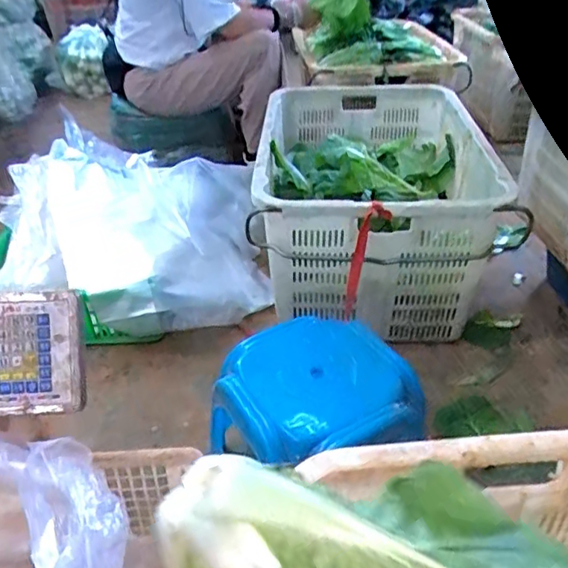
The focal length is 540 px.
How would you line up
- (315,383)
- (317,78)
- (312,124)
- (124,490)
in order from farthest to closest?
1. (317,78)
2. (312,124)
3. (315,383)
4. (124,490)

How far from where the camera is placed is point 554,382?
3.573 feet

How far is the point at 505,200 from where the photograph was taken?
920 millimetres

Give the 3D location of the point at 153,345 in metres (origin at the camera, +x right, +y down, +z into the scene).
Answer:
(-0.277, 0.130, 1.143)

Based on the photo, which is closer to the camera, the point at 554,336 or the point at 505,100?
the point at 554,336

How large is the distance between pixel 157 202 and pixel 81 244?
7.65 inches

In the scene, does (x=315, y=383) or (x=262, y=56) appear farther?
(x=262, y=56)

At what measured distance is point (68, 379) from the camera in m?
0.65

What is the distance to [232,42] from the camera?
1487 millimetres

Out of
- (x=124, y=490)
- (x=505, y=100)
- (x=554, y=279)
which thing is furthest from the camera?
(x=505, y=100)

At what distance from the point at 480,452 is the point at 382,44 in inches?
58.57

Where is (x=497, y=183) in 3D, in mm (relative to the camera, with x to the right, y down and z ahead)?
(387, -182, 980)

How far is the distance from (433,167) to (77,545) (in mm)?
1103

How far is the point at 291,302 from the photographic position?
1.05m

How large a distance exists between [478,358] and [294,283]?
0.43m

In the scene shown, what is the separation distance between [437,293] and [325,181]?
1.118 ft

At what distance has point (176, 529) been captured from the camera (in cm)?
24.1

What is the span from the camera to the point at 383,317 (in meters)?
1.09

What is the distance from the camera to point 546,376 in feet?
3.59

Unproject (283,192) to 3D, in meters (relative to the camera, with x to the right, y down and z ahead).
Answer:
(-0.001, -0.203, 1.204)

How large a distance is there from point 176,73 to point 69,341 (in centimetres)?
113.3

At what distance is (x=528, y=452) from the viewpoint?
20.27 inches
